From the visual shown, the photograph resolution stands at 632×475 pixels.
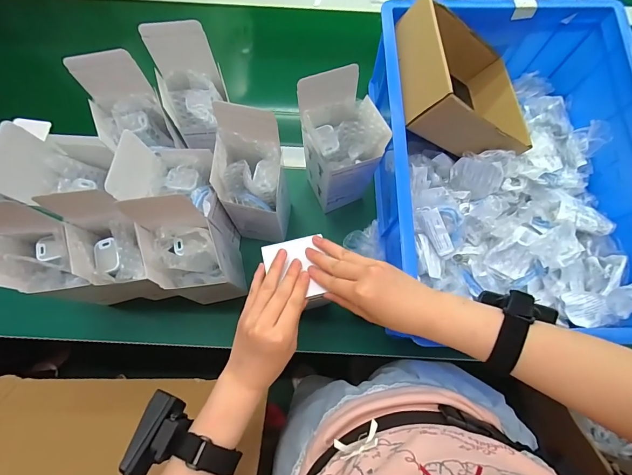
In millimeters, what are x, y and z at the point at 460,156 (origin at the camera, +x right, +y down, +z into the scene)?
(209, -116, 510)

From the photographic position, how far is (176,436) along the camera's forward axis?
0.33m

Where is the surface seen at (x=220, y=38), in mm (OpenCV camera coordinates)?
(-246, -510, 908)

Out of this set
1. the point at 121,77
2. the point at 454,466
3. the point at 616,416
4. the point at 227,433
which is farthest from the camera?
the point at 121,77

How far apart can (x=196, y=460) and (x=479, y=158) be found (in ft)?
1.63

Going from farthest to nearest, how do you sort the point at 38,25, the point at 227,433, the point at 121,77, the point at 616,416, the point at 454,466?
the point at 38,25 → the point at 121,77 → the point at 227,433 → the point at 616,416 → the point at 454,466

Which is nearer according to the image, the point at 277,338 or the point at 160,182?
the point at 277,338

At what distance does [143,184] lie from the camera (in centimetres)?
38.9

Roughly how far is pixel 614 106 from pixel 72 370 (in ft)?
5.17

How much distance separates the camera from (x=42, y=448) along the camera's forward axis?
0.44m

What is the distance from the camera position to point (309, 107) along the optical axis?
40.1 centimetres

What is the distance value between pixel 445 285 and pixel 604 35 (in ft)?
1.43

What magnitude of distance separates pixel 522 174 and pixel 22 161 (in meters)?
0.62

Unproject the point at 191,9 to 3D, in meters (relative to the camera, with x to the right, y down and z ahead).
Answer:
(-0.291, -0.532, 0.828)

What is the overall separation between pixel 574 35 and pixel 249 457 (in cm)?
76.7

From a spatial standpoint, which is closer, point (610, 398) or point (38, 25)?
point (610, 398)

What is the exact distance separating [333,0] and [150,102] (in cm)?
47.1

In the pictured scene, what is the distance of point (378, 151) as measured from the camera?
44.3 cm

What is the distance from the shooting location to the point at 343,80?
0.39m

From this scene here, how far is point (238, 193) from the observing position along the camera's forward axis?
445 mm

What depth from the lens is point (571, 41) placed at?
56.0 cm

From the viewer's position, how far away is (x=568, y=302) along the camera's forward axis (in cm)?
45.3

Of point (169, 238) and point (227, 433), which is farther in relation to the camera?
point (169, 238)
